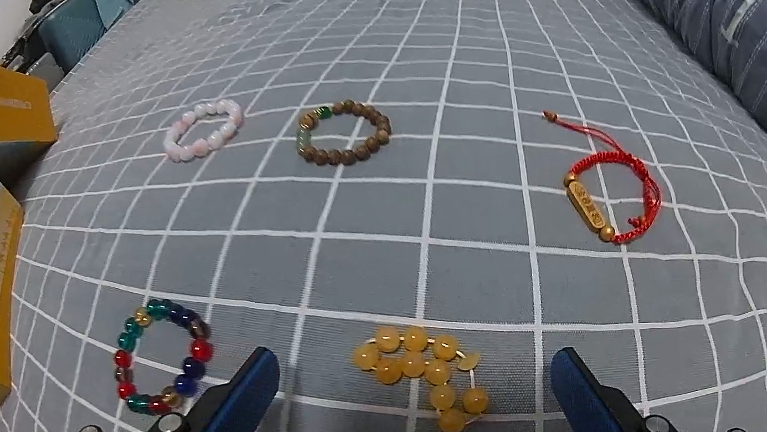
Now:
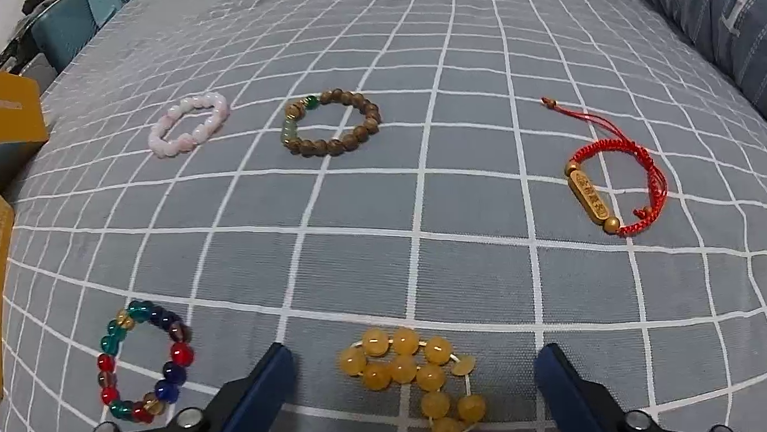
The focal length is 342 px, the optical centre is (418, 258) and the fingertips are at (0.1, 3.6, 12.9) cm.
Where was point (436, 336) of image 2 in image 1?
[444, 334]
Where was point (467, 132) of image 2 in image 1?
[473, 145]
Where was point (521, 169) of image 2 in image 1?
[523, 180]
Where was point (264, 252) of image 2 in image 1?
[282, 254]
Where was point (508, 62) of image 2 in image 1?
[511, 75]
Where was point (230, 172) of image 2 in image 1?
[246, 178]
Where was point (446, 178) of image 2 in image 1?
[453, 188]
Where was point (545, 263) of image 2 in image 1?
[544, 267]
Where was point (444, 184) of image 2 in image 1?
[451, 194]
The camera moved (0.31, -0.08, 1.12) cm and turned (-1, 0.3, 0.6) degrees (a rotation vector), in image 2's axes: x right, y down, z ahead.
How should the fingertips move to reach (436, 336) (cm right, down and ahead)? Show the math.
Same point in image 1: (444, 334)
Lens distortion: small
With the camera's turn undone = (444, 334) rotated by (1, -0.3, -0.6) degrees = (443, 327)
Parallax in y = 327 - 336 = -9 px, too small to triangulate
Estimated depth ≈ 12.1 cm
Right of the camera = (x - centre x) · depth / focal length = (436 - 418) · 12.1 / 342 = 0.6 cm
Down from the camera = (y - centre y) · depth / focal length = (336 - 258) · 12.1 / 342 = 2.8 cm
Offset = (right, down, depth) - fingertips = (0.6, 2.8, 12.1) - (0.1, 3.6, 12.9) = (0.5, -0.8, -0.8) cm
Would closing now pinch that exact spot? yes
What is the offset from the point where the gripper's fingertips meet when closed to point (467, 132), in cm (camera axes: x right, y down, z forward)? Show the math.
Same point in image 1: (473, 145)
Lens distortion: small
With the camera's turn undone = (473, 145) rotated by (1, -0.3, -0.6) degrees = (470, 138)
Parallax in y = 138 - 132 = 6 px, too small to triangulate
Estimated depth ≈ 17.5 cm
Right of the camera ≈ 2.6 cm
Down from the camera ≈ -6.8 cm
Offset = (right, down, depth) - fingertips = (2.6, -6.8, 17.5) - (0.1, 3.6, 12.9) = (2.5, -10.4, 4.6) cm
Would closing now pinch that exact spot? no
